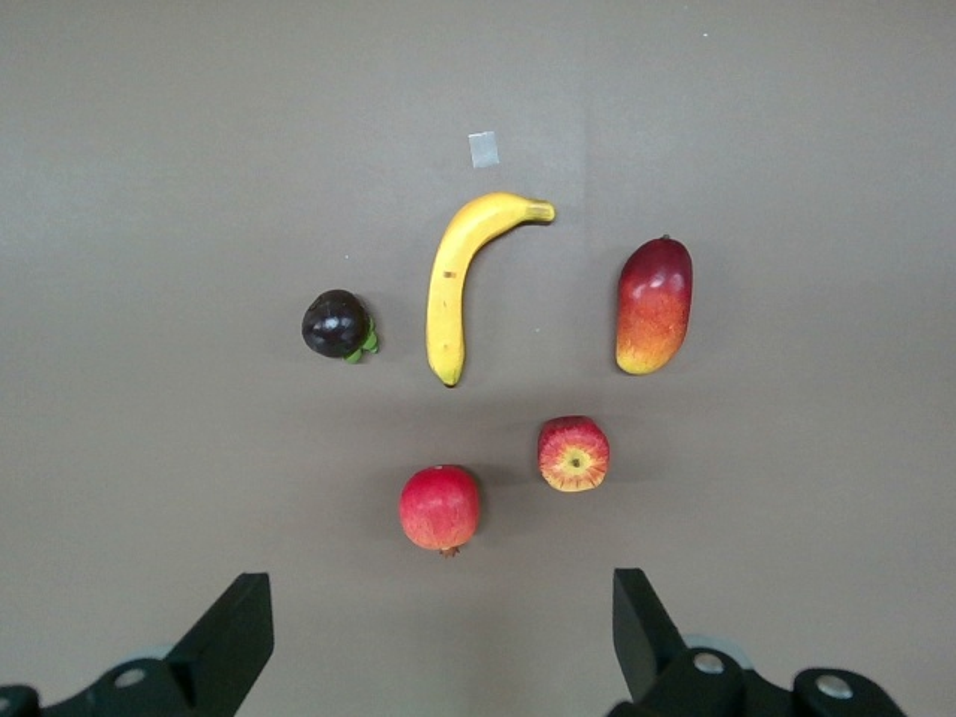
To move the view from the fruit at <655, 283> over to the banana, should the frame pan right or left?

left

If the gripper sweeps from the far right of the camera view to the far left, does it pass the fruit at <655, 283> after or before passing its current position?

before

